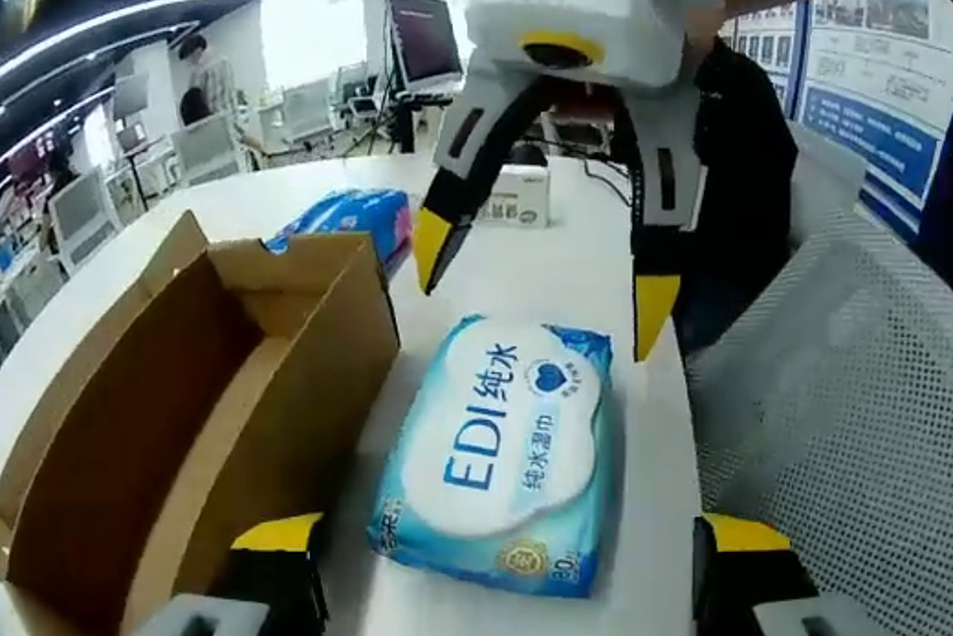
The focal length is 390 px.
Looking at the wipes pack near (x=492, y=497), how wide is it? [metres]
0.087
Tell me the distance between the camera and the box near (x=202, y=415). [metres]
0.217
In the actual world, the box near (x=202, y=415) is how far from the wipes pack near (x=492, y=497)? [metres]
0.232
